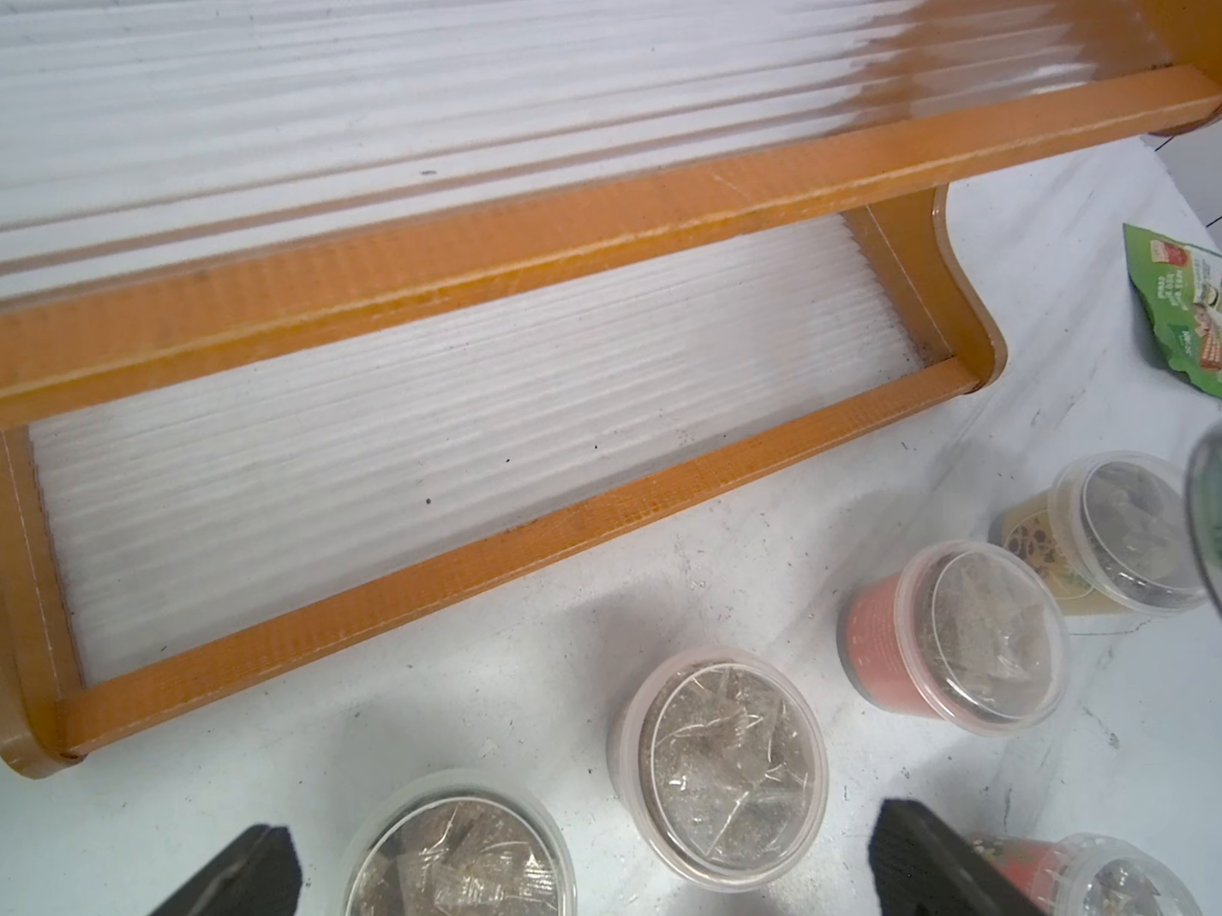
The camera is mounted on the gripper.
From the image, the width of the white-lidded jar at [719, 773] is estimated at 3.1 inches.
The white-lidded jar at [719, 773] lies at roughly 8.3 inches from the camera.
